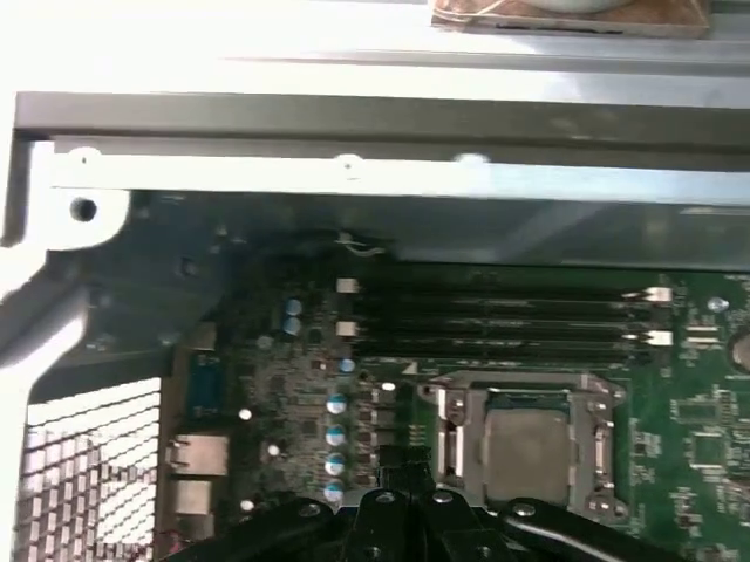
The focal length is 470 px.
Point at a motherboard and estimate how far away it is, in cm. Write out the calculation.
Pixel: (587, 391)
Edges: (478, 499), (494, 266)
Apparent size = sqrt((494 - 478)**2 + (499 - 266)**2) = 234 px
Actual size ~ 11.3 cm
Depth = focal length * actual size / apparent size = 470 * 11.3 / 234 = 22.7 cm
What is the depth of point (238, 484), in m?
0.224
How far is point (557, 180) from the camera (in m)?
0.086
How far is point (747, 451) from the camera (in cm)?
22.8
